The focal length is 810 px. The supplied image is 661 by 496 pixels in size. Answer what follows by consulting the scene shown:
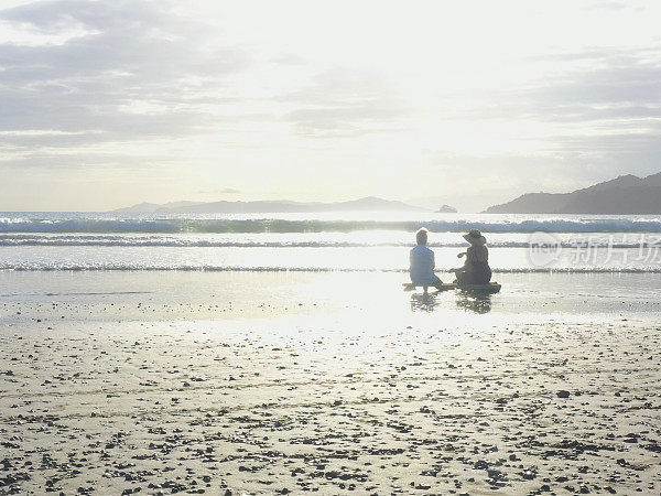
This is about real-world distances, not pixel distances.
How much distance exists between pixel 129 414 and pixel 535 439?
12.5 ft

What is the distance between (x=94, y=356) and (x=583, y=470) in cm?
716

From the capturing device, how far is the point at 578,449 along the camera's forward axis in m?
6.63

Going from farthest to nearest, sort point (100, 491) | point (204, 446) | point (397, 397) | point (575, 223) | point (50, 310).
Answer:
point (575, 223)
point (50, 310)
point (397, 397)
point (204, 446)
point (100, 491)

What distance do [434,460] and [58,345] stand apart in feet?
24.7

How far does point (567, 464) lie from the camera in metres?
6.23

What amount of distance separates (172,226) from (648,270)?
4273 cm

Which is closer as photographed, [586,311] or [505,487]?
[505,487]

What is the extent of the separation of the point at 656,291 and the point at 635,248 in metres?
21.4

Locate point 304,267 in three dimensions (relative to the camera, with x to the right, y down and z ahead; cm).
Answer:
(-90, 67, 2807)

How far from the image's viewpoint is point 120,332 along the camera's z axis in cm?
1351

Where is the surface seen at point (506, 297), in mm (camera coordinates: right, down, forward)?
(4273, 1193, 19582)

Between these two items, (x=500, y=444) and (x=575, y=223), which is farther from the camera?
(x=575, y=223)

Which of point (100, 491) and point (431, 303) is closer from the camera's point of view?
point (100, 491)

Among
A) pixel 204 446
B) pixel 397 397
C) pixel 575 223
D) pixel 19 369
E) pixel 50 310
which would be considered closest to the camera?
pixel 204 446

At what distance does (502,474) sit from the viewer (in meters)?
6.00

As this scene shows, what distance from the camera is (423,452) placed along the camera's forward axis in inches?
257

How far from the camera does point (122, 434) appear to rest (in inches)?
279

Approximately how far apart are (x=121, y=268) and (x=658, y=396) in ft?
70.8

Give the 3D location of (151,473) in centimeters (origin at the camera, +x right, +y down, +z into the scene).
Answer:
(-135, 169, 606)

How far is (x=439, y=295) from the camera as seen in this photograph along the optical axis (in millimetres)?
20008

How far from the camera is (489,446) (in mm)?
6680

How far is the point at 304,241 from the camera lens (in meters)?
43.2
